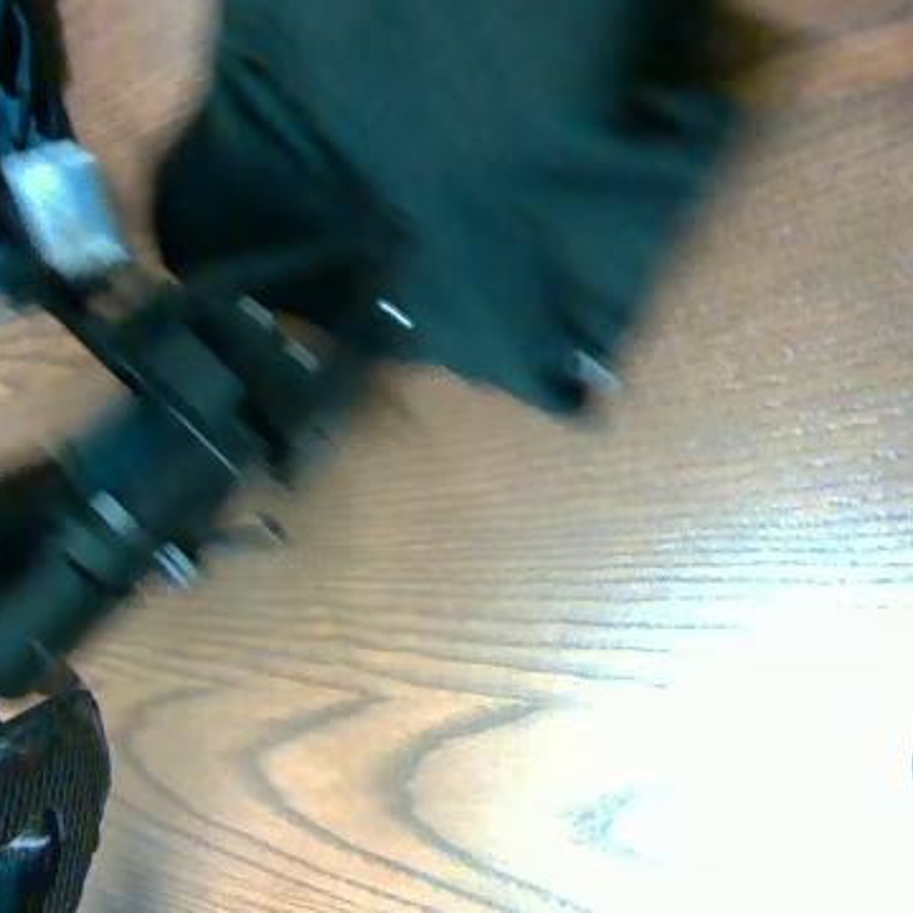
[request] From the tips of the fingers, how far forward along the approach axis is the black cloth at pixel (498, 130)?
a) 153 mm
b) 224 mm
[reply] b) 224 mm
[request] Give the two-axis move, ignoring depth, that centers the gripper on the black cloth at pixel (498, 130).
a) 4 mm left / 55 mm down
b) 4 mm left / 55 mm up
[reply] b) 4 mm left / 55 mm up
